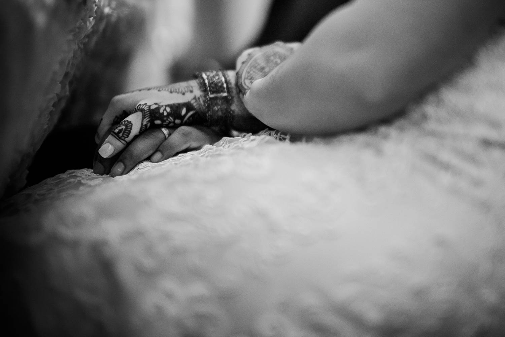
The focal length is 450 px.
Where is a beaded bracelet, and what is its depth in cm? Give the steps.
Position in the image: (216, 97)
Edge pixels: (210, 70), (222, 126)
Apparent span = sqrt((222 - 210)**2 + (126 - 70)**2) = 57 px
True span ~ 5.8 cm
Distance from the camera = focal length * true span / apparent span = 450 * 5.8 / 57 = 45.8 cm
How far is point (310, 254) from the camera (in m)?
0.275
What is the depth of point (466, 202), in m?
0.292
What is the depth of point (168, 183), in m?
0.305
